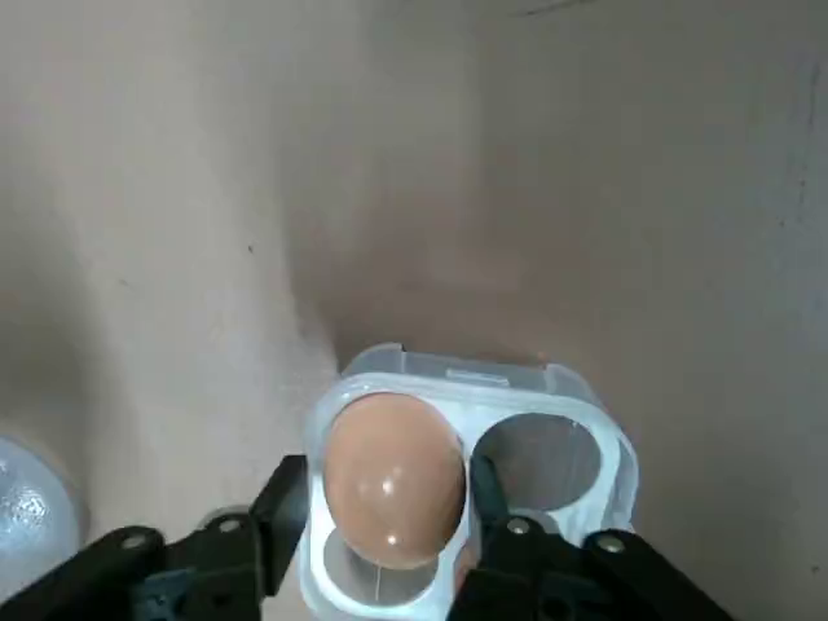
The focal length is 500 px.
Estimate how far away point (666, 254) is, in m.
0.166
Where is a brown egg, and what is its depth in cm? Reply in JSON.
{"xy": [392, 476], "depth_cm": 13.4}
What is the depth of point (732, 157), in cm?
15.6
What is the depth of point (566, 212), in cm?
16.5
